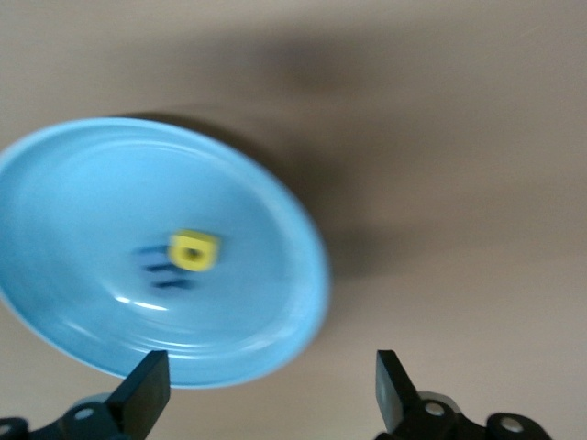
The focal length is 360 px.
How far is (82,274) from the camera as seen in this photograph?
0.226 m

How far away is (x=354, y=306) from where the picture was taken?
248 millimetres

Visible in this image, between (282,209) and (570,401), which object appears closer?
(282,209)

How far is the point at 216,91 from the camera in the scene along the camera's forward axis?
0.175 meters

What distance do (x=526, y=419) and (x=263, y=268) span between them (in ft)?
0.494

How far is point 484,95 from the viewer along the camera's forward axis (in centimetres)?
17.5

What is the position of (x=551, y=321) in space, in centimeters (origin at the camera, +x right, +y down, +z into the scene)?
(18.4, 7.0, 25.3)

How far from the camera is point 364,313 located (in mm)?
252

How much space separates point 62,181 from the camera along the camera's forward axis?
0.626 feet

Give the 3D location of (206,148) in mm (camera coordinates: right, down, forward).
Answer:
(-43, -36, 169)

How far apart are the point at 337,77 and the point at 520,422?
5.97 inches

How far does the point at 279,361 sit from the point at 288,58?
0.612 feet

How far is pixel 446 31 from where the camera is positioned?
16.1 cm

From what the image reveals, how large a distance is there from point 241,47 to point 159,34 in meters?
0.038

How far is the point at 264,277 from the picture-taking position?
0.730ft

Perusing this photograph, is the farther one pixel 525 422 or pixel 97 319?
pixel 97 319

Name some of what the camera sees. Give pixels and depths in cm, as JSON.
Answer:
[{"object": "blue plate", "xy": [274, 321], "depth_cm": 23.6}]

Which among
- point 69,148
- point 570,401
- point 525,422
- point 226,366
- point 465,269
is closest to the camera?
point 525,422
